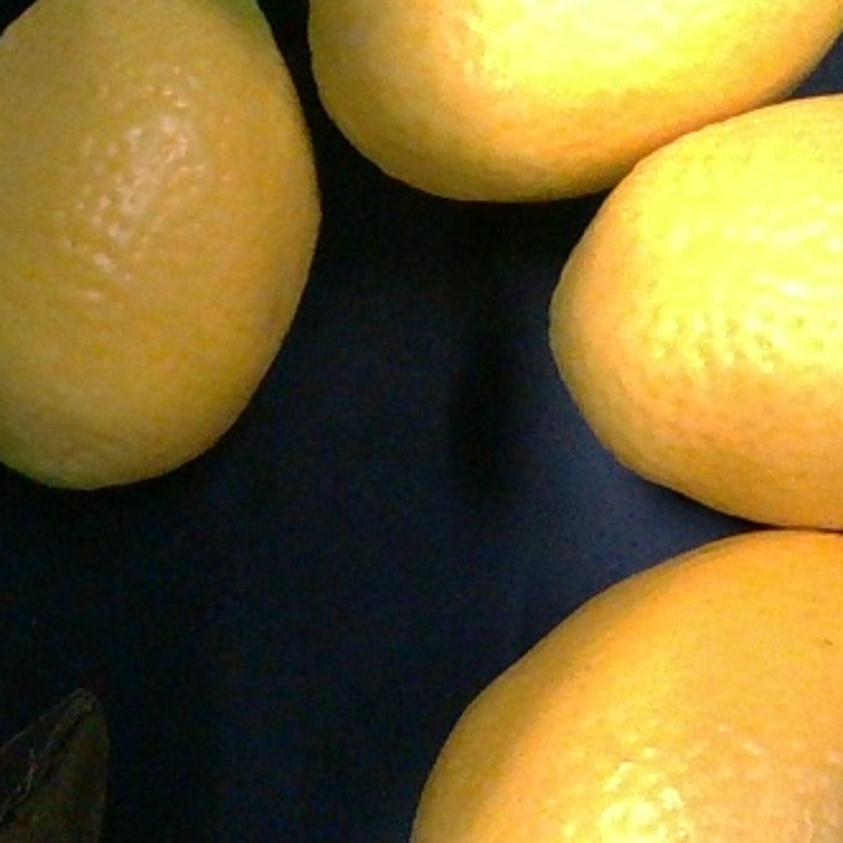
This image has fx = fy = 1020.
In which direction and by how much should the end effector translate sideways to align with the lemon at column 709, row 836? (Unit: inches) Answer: 0.8 inches right.
